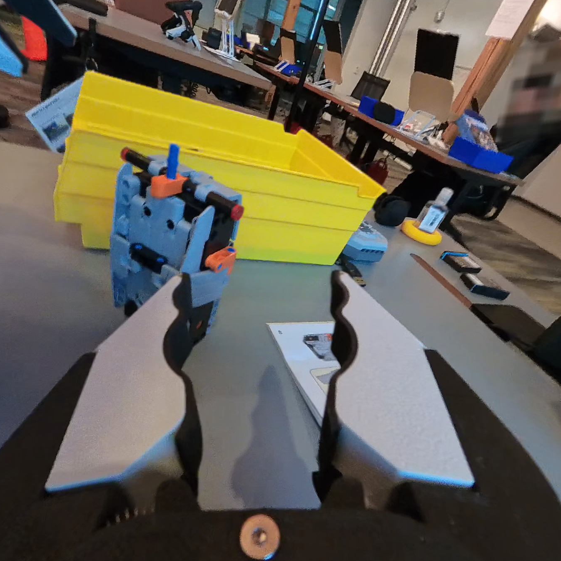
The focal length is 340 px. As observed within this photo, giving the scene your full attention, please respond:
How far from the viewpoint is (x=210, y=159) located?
0.27m

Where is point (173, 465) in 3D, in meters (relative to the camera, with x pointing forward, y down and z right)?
(0.067, 0.039, -0.023)

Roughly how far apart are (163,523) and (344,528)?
28 millimetres

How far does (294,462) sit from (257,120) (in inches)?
16.75

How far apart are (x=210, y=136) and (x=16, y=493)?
461 millimetres

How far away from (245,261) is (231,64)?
1.49 meters

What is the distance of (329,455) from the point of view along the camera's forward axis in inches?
3.06

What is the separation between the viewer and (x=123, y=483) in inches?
2.28

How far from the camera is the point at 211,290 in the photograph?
20.2 cm

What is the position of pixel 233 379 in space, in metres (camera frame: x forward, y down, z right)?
(0.222, 0.067, -0.033)

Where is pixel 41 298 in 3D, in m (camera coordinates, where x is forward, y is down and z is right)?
(0.225, 0.012, -0.167)

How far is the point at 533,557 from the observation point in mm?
50

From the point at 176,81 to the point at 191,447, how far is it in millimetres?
1591

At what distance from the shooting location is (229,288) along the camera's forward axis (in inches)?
12.06

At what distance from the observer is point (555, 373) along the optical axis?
36.8 centimetres

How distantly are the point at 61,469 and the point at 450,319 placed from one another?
41.1cm

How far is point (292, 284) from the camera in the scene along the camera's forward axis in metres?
0.35

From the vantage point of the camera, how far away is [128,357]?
0.09m
